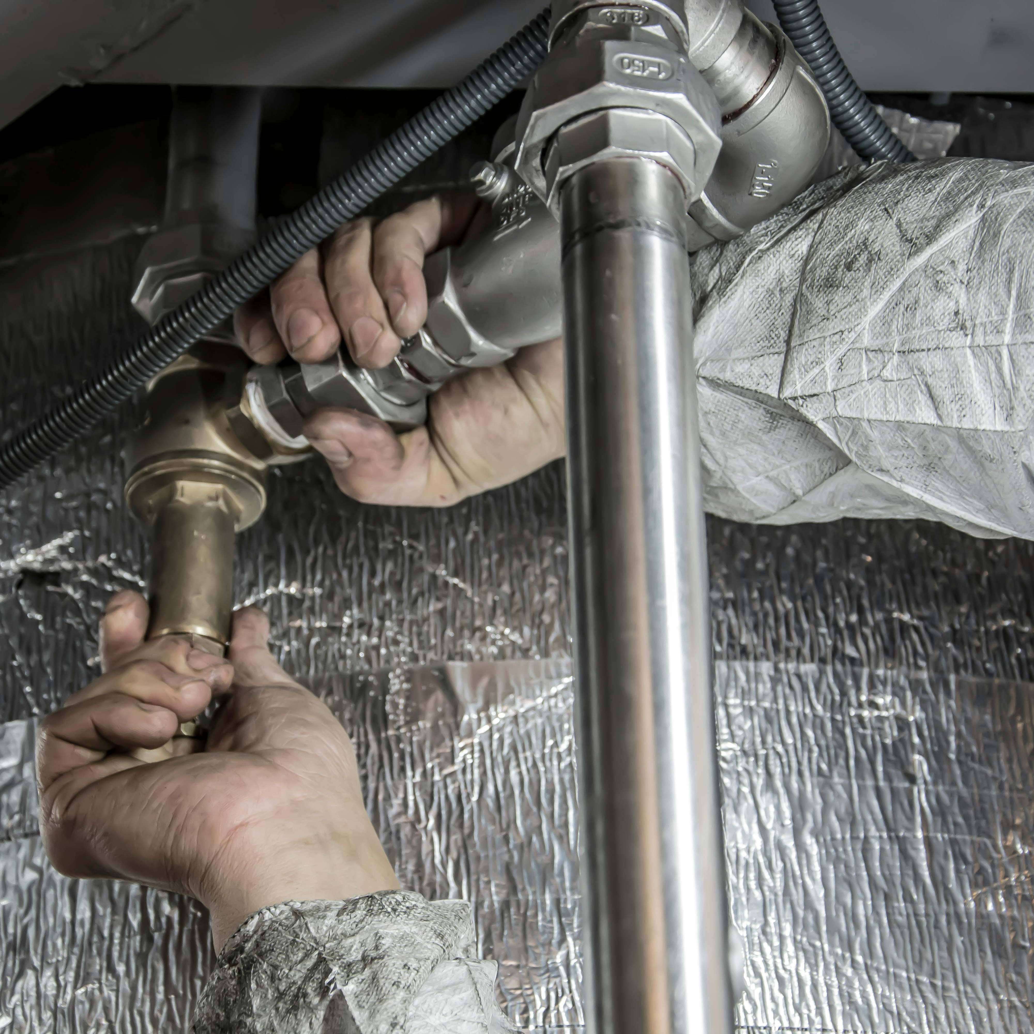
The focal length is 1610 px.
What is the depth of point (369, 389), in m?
0.665
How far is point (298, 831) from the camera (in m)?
0.601
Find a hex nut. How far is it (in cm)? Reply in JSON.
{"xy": [615, 88], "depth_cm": 46.6}
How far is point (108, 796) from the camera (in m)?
0.611
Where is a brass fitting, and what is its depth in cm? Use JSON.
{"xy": [197, 488], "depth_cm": 68.7}
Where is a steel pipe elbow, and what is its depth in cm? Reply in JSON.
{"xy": [756, 124], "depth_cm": 55.9}
